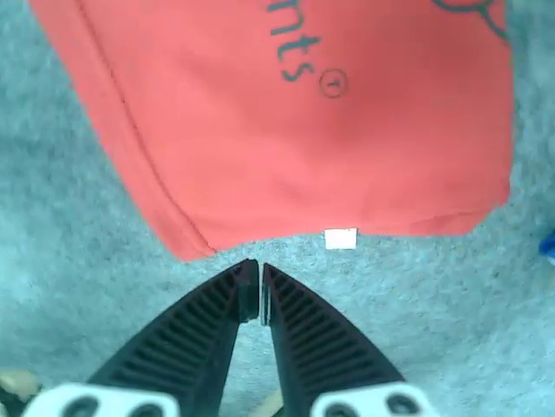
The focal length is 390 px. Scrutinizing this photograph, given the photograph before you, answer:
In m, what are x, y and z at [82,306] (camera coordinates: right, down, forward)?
(-0.123, 0.059, 0.237)

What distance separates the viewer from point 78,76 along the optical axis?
6.94 inches

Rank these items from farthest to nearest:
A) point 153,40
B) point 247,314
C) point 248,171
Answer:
point 248,171, point 153,40, point 247,314

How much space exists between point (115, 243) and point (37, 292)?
0.064 metres

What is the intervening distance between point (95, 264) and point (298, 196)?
0.123 m

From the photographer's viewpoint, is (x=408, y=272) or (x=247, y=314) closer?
(x=247, y=314)

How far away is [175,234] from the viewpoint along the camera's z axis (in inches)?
8.30

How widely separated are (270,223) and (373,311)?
3.40 inches

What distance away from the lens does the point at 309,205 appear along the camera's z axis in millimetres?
201

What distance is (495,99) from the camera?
0.177 m

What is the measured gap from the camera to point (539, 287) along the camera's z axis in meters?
0.227

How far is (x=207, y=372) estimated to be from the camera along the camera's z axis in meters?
0.086

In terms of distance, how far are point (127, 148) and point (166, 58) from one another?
0.047 m

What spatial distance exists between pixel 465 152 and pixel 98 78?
173 millimetres

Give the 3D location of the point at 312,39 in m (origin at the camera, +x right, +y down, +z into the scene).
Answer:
(0.011, -0.072, 0.167)

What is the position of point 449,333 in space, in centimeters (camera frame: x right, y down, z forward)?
(10.1, 7.7, 24.3)

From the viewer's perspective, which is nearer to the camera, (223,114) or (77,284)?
(223,114)

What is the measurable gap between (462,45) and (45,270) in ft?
0.803

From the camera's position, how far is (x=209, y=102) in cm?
18.0

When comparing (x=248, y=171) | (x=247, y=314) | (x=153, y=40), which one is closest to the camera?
(x=247, y=314)

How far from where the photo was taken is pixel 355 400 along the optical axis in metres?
0.074

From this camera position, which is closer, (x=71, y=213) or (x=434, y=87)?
(x=434, y=87)

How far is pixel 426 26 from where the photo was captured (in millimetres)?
165
